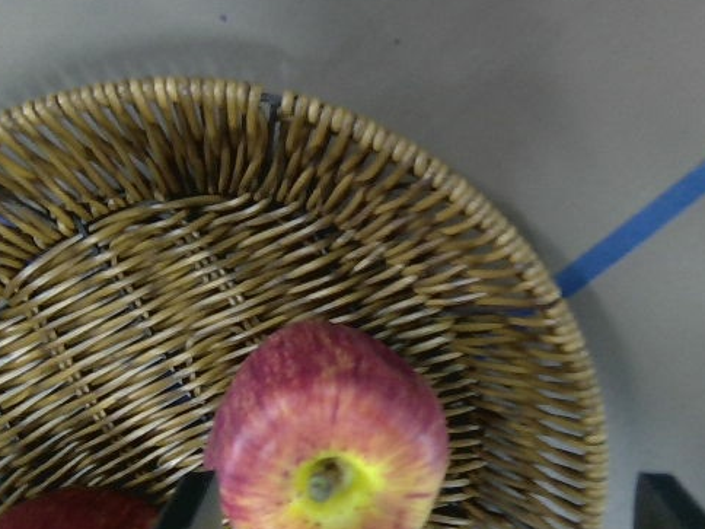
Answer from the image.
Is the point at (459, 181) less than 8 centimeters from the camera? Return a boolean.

false

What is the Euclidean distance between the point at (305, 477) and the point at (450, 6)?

13.8 centimeters

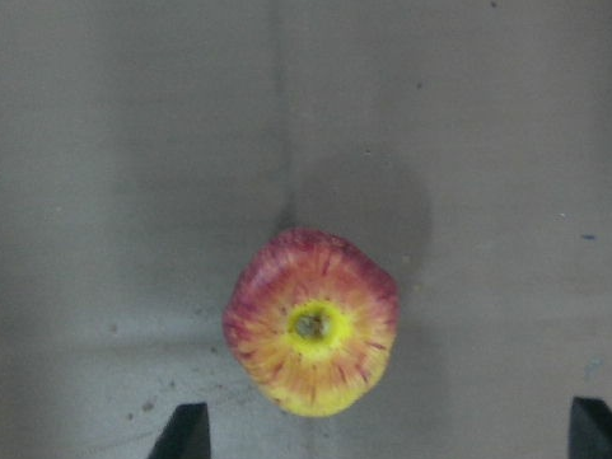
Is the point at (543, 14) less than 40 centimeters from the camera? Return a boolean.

true

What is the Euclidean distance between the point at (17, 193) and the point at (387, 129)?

16.9 centimeters

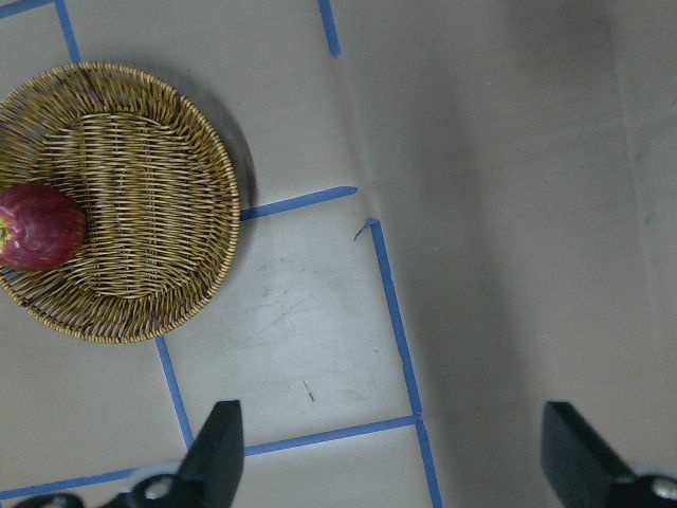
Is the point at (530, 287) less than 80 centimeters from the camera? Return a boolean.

true

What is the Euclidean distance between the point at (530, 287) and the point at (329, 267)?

19.0 centimeters

